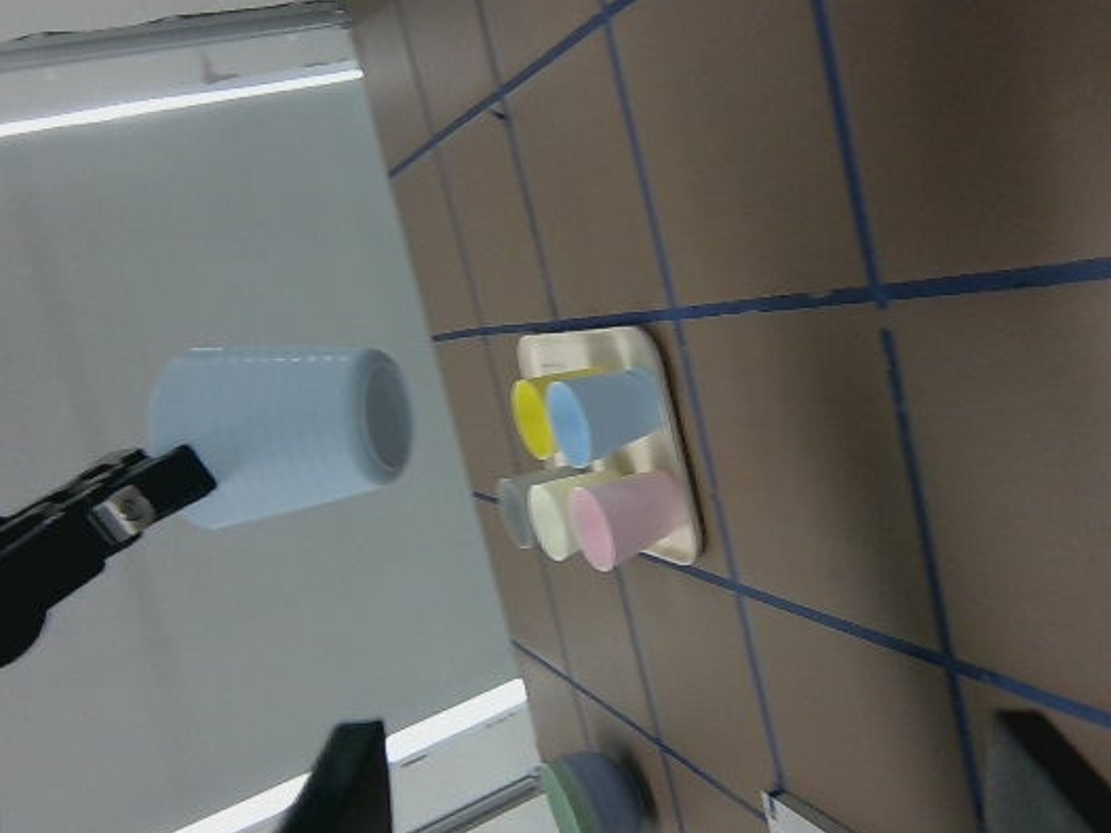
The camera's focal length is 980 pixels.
Checking: how far is the cup at pixel (620,519) from my camera right now?
A. 355 millimeters
B. 514 millimeters
C. 744 millimeters
D. 1078 millimeters

C.

Determine the physical width of the cup at pixel (620,519).
A. 55 millimeters
B. 27 millimeters
C. 113 millimeters

A.

Guess the length of the cup at pixel (620,519).
A. 43 millimeters
B. 22 millimeters
C. 11 millimeters
D. 87 millimeters

D.

